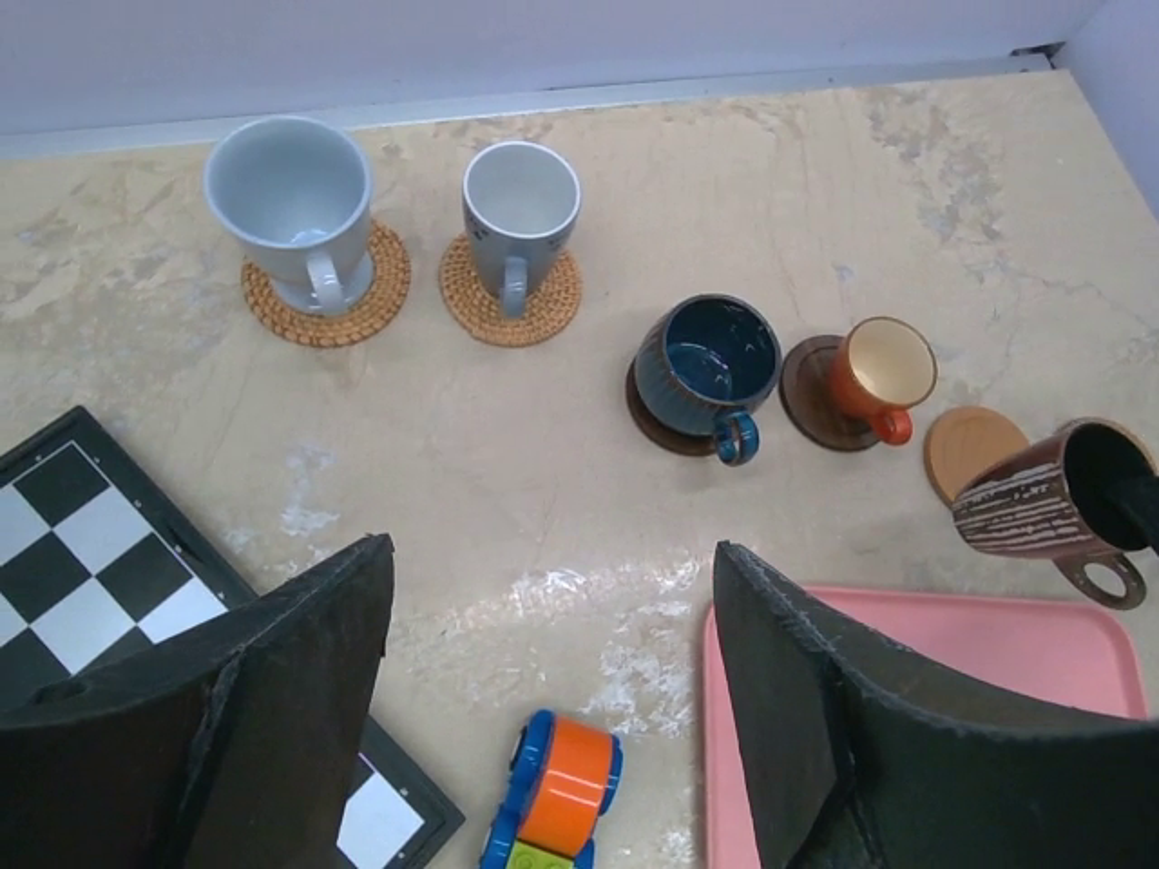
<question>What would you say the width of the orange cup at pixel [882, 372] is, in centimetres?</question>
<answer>6.3cm.</answer>
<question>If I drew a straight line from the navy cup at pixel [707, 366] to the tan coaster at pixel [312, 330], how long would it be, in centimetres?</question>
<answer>26.4cm.</answer>
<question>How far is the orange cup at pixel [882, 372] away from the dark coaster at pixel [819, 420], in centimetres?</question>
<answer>5.9cm.</answer>
